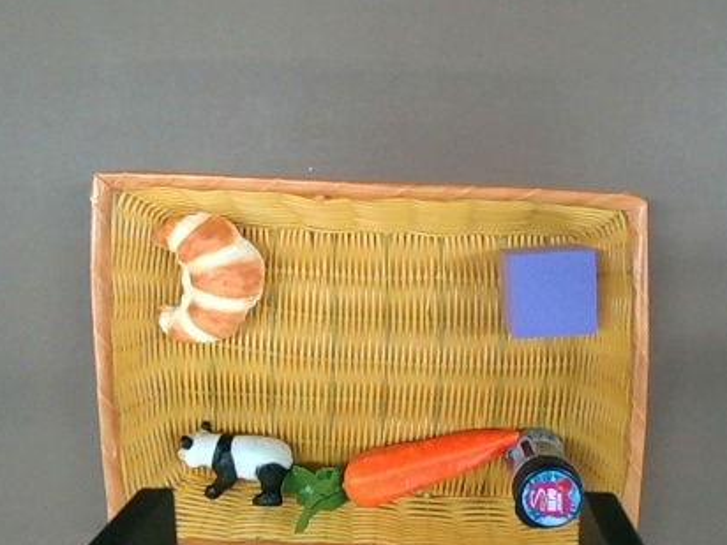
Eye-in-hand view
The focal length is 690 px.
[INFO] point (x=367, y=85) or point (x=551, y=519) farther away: point (x=367, y=85)
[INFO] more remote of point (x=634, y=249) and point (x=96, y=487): point (x=96, y=487)
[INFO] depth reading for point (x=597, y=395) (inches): 20
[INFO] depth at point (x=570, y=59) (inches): 20
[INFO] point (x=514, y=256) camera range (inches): 19
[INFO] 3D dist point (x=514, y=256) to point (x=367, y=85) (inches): 7
